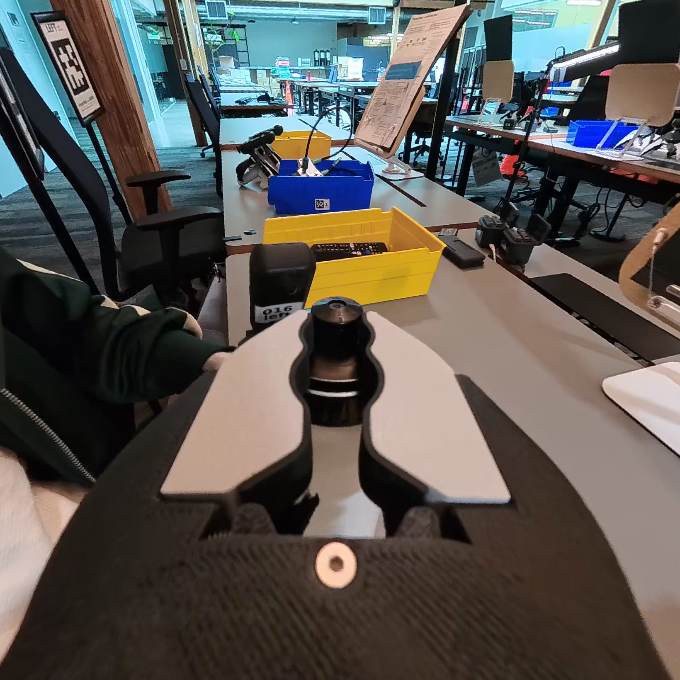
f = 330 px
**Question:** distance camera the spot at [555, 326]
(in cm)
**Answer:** Approx. 56.1cm

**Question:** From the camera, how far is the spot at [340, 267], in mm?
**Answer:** Approx. 527mm

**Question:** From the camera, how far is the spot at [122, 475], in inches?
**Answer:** Approx. 2.6in

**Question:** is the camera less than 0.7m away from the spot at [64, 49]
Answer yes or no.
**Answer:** No

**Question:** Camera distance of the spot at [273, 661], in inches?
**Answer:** Approx. 1.7in

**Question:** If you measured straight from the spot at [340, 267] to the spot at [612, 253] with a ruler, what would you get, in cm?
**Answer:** Approx. 277.0cm

